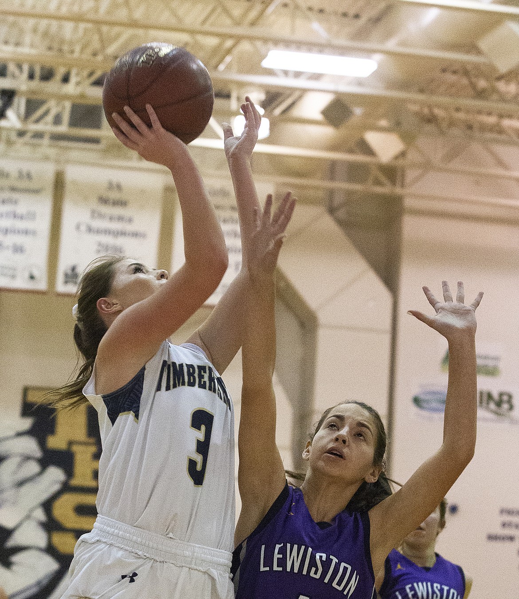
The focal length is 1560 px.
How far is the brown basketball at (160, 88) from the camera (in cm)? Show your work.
Edge pixels: (102, 94), (214, 94)
True size ~ 32.7 cm
Size in pixels = 214 - 102 = 112 px
Depth = focal length * true size / size in pixels = 1560 * 32.7 / 112 = 455.5 cm
